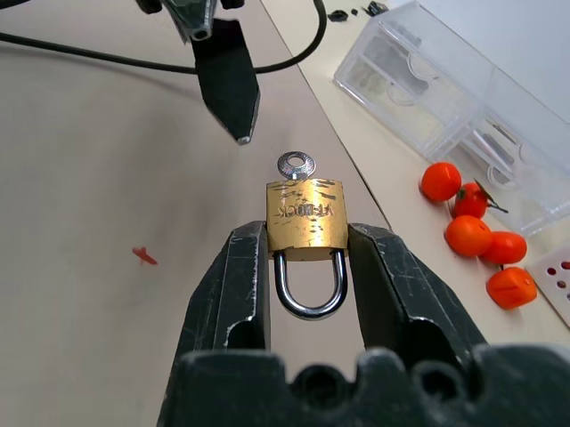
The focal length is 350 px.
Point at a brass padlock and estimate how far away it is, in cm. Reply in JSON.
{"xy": [305, 221], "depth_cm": 10.3}
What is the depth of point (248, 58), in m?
0.173
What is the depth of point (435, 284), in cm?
6.9
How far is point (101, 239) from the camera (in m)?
0.199
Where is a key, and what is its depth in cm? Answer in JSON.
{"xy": [294, 165], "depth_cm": 12.0}
